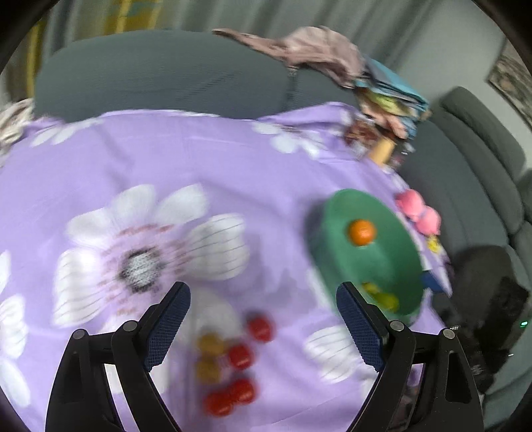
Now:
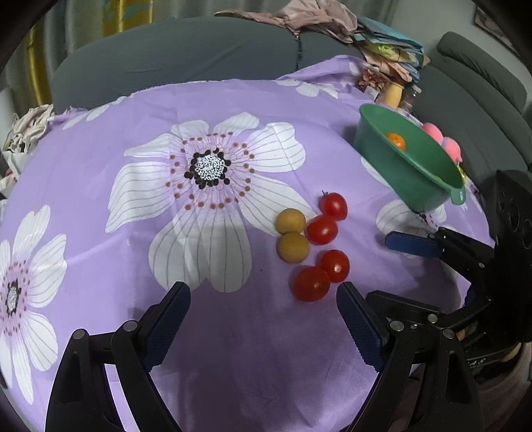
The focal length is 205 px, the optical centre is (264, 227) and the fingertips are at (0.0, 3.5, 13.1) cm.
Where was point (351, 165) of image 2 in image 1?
[295, 276]
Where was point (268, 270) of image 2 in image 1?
[187, 382]
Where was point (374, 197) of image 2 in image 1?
[310, 320]
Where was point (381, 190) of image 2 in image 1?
[319, 313]
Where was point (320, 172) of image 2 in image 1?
[259, 280]
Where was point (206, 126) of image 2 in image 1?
[153, 200]
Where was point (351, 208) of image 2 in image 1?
[282, 327]
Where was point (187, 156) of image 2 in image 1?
[121, 253]
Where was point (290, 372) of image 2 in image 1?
out of view
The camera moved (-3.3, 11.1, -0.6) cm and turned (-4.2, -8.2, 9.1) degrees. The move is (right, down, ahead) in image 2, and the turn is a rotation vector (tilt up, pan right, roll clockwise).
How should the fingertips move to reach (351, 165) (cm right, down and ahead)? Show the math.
Same point in image 1: (295, 276)
Lens distortion: too large to triangulate
Estimated depth ~ 23.4 cm
Right of the camera ~ 10.9 cm
Down from the camera ~ -7.8 cm
From the fingertips = (right, down, depth) - fingertips = (10.9, -7.8, 23.4) - (0.0, 3.5, 13.1) = (10.9, -11.3, 10.3) cm
If I closed now, would that point be between the fingertips? no
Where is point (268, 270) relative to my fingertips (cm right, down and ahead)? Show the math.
Same point in image 1: (187, 382)
Lens distortion: too large to triangulate
Estimated depth ~ 17.2 cm
Right of the camera = (x - centre x) * depth / focal length = (268 - 264) * 17.2 / 205 = 0.3 cm
Down from the camera = (y - centre y) * depth / focal length = (270 - 227) * 17.2 / 205 = 3.6 cm
From the fingertips = (right, down, depth) - fingertips = (0.3, 3.6, 17.2) - (0.0, 3.5, 13.1) = (0.3, 0.1, 4.1) cm
If I closed now, would that point be between the fingertips? no
